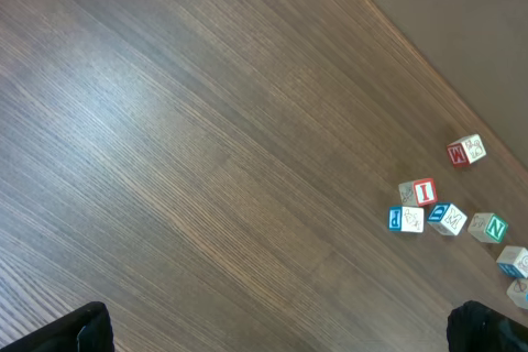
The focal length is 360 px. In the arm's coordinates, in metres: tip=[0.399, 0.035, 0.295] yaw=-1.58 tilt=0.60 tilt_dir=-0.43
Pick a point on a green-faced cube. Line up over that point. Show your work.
Green-faced cube: at (487, 228)
Going straight down, the gripper lands at: (210, 247)
Gap right in the picture ≈ 0.350 m
Gap up in the picture ≈ 0.025 m
Picture right, in the arm's axes = (cos(yaw), sin(yaw)) = (cos(-1.58), sin(-1.58)) = (-0.009, -1.000)
Picture up, in the arm's axes = (-sin(yaw), cos(yaw)) = (1.000, -0.009)
Move = gap right · picture right + gap up · picture up = 0.350 · (-0.009, -1.000) + 0.025 · (1.000, -0.009) = (0.022, -0.350) m
Target = tip + move = (0.399, 0.035) + (0.022, -0.350) = (0.421, -0.315) m
Length of the move = √(0.022² + (-0.350)²) = 0.351 m
Lined up already (within 0.02 m)? 0.351 ≥ 0.02, so no
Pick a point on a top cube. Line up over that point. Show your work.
Top cube: at (465, 150)
Going straight down, the gripper lands at: (210, 247)
Gap right in the picture ≈ 0.317 m
Gap up in the picture ≈ 0.126 m
Picture right, in the arm's axes = (cos(yaw), sin(yaw)) = (cos(-1.58), sin(-1.58)) = (-0.009, -1.000)
Picture up, in the arm's axes = (-sin(yaw), cos(yaw)) = (1.000, -0.009)
Move = gap right · picture right + gap up · picture up = 0.317 · (-0.009, -1.000) + 0.126 · (1.000, -0.009) = (0.123, -0.318) m
Target = tip + move = (0.399, 0.035) + (0.123, -0.318) = (0.522, -0.283) m
Length of the move = √(0.123² + (-0.318)²) = 0.341 m
Lined up already (within 0.02 m)? 0.341 ≥ 0.02, so no
